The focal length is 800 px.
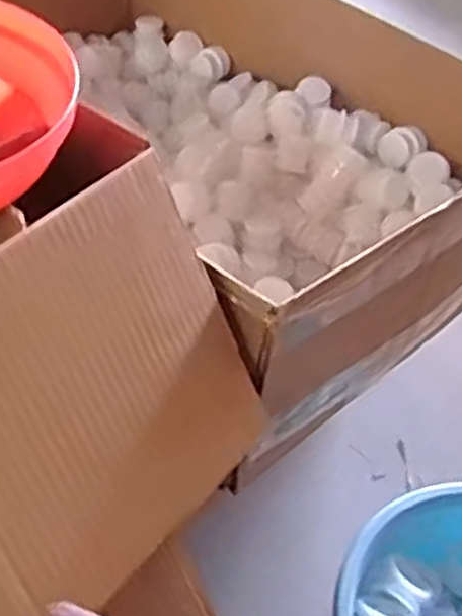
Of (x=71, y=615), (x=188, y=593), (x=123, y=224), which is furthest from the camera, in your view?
(x=188, y=593)

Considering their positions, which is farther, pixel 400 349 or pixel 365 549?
pixel 365 549

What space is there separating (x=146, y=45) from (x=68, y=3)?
4.59 inches

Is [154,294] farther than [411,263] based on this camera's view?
No

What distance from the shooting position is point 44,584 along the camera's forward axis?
45.8 centimetres

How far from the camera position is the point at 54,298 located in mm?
462

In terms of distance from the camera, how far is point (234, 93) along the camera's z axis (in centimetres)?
94.5

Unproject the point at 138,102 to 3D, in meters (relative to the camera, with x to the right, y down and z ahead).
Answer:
(-0.119, -0.262, 1.012)

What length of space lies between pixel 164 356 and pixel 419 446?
701mm

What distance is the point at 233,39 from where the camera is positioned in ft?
3.45

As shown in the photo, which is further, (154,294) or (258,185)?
(258,185)

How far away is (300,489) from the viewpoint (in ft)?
3.45

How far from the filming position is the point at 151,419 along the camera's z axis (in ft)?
1.71

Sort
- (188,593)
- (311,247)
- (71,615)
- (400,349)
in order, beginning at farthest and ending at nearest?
(311,247) > (400,349) > (188,593) > (71,615)

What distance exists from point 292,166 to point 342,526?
0.47 meters

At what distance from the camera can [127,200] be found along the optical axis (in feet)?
1.64

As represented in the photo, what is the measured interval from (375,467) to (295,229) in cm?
40.6

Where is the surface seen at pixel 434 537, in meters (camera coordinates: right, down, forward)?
(0.230, 0.261, 0.946)

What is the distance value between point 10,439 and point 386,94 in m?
0.67

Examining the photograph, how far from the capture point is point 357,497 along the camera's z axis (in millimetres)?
1083

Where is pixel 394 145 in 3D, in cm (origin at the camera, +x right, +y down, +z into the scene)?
(17.6, -17.8, 88.9)

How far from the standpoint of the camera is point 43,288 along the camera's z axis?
0.46 m

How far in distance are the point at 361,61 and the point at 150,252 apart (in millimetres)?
535
